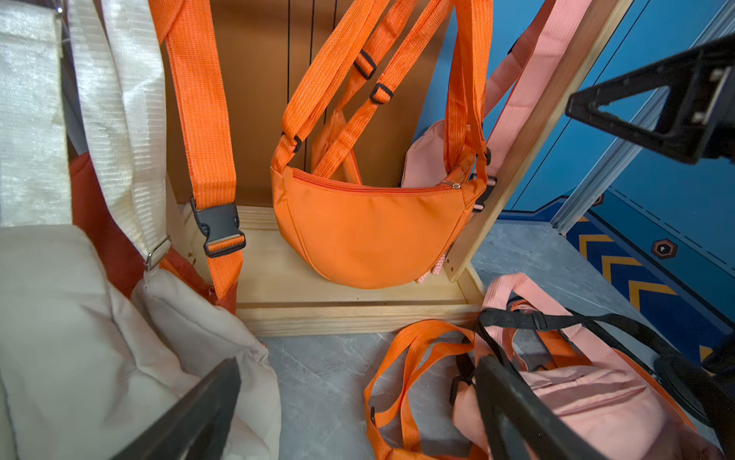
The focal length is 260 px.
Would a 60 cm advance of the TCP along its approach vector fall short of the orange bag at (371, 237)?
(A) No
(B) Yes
A
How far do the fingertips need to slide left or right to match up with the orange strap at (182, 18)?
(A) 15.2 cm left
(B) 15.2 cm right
A
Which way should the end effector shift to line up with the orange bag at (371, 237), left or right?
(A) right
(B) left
A
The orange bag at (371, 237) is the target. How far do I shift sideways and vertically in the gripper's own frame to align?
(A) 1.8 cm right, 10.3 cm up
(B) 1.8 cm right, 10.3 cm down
B
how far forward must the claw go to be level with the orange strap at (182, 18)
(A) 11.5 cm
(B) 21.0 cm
B
